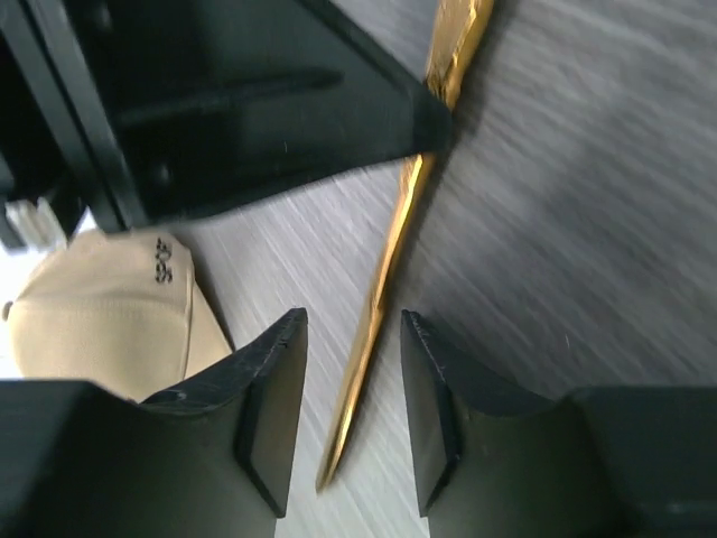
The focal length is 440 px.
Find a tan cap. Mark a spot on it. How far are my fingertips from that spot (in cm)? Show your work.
Where the fingertips would meet: pixel (351, 321), depth ≈ 14.9 cm
Tan cap: pixel (113, 313), depth ≈ 29.4 cm
Ahead = object depth - fingertip depth = 29.4 - 14.9 = 14.5 cm
Right of the fingertips ≈ -16.3 cm
Down from the fingertips ≈ 1.2 cm
Total distance = sqrt(ahead^2 + right^2 + down^2) = sqrt(14.5^2 + (-16.3)^2 + 1.2^2) = 21.8 cm
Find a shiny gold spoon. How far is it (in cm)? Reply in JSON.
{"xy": [462, 19], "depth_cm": 11.5}
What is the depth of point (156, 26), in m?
0.083
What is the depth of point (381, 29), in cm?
14.8
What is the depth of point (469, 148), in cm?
12.5
